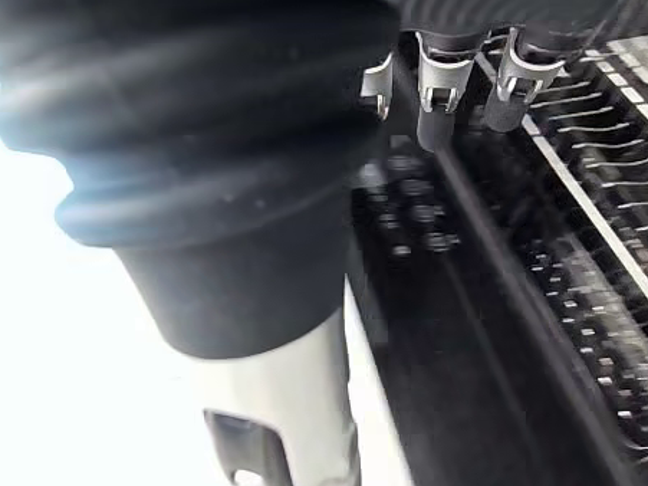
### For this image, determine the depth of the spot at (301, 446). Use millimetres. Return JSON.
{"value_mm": 82}

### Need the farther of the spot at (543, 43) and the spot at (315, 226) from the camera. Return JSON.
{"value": "spot at (543, 43)"}

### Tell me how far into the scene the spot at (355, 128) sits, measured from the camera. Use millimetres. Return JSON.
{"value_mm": 63}

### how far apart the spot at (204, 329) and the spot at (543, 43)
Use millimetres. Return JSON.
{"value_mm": 151}

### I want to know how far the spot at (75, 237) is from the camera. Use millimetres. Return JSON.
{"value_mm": 63}

